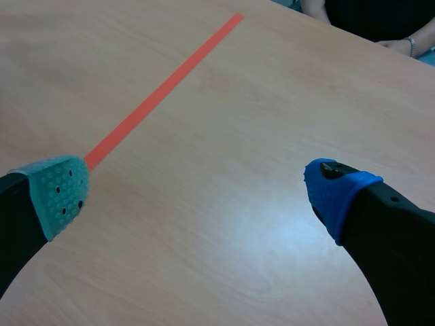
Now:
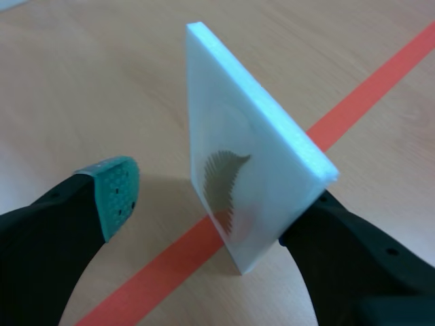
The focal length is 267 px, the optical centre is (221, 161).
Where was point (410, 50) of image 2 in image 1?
[208, 43]
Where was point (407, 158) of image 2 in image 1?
[203, 95]
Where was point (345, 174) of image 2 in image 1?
[173, 107]
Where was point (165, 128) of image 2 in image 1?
[77, 103]
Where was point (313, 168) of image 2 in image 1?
moved
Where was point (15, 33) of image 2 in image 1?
out of view
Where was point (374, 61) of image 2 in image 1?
[189, 51]
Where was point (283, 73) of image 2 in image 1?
[138, 65]
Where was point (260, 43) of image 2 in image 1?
[124, 52]
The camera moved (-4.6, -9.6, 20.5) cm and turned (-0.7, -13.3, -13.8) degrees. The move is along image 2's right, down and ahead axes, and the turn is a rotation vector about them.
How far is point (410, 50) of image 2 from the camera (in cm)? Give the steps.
Same point in image 1: (208, 43)
Lens distortion: small
Corrected for the turn = (208, 43) rotated by (0.7, 13.3, 13.8) degrees = (300, 44)
Shift in x = 300 - 410 = -110 px
Pixels from centre = 300 - 221 = 79 px
Depth = (focal length * move right - pixels from centre * move ahead) / shift = (267 * (-4.6) - 79 * 20.5) / (-110) = (-1228.2 - 1619.5) / (-110) = -2847.7 / (-110) = 25.9 cm
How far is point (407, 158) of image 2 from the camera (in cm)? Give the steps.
Same point in image 1: (203, 95)
Lens distortion: small
Corrected for the turn = (203, 95) rotated by (0.7, 13.3, 13.8) degrees = (282, 95)
Shift in x = 282 - 407 = -125 px
Pixels from centre = 282 - 221 = 61 px
Depth = (focal length * move right - pixels from centre * move ahead) / shift = (267 * (-4.6) - 61 * 20.5) / (-125) = (-1228.2 - 1250.5) / (-125) = -2478.7 / (-125) = 19.8 cm
